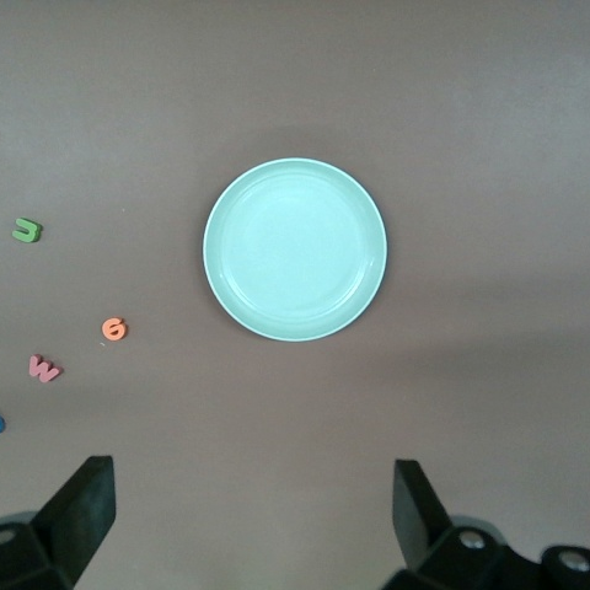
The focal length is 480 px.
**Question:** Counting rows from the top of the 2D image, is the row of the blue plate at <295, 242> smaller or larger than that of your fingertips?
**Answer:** smaller

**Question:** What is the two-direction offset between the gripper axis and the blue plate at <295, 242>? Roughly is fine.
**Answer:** right by 0.02 m, up by 0.08 m

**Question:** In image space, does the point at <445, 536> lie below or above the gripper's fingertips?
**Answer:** below

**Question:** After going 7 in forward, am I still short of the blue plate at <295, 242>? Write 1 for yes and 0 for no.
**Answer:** 1

